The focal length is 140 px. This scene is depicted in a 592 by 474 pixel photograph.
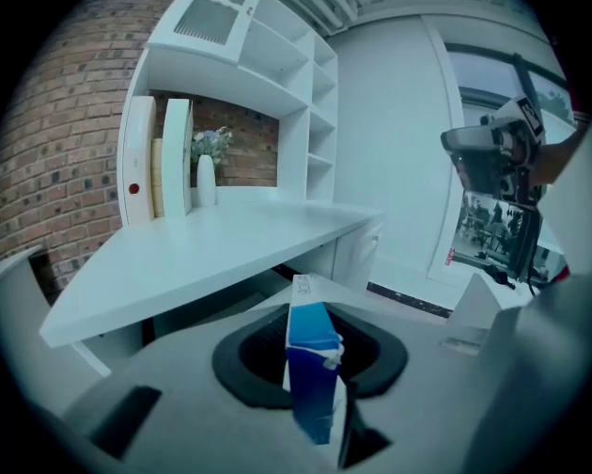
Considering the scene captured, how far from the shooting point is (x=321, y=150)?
2.828 ft

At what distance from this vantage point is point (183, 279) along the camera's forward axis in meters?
0.106

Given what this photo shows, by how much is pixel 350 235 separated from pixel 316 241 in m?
0.160

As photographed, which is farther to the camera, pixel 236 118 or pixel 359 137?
pixel 359 137

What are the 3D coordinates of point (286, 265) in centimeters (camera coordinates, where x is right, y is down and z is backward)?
(-3.0, 8.7, -42.2)

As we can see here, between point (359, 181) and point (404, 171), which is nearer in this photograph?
point (404, 171)

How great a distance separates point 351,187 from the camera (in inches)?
42.44

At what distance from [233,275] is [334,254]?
0.745 ft

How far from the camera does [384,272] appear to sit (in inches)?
40.46

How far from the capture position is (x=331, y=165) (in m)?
0.848

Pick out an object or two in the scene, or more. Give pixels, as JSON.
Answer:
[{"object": "box", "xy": [310, 374]}]

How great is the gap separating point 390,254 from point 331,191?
2.221 ft

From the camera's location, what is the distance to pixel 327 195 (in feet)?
3.013

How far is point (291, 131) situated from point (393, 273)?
122.0 cm

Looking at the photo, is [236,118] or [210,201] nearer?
[210,201]

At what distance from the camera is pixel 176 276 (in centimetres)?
10.9

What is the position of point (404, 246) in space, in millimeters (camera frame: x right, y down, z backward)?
(811, 75, -904)

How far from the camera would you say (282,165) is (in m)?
0.765
